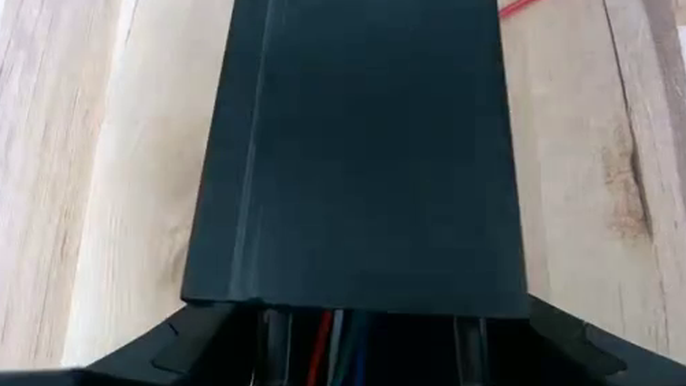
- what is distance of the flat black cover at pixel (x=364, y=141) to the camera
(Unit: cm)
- 8 cm.
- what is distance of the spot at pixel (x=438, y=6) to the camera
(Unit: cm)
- 9 cm.
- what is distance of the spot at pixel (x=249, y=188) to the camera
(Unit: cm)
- 8 cm.
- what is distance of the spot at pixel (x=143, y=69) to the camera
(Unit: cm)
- 16 cm.
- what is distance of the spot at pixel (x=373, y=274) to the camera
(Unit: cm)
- 7 cm.
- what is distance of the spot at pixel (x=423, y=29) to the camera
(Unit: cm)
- 9 cm.
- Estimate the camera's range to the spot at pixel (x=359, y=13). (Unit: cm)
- 9 cm.
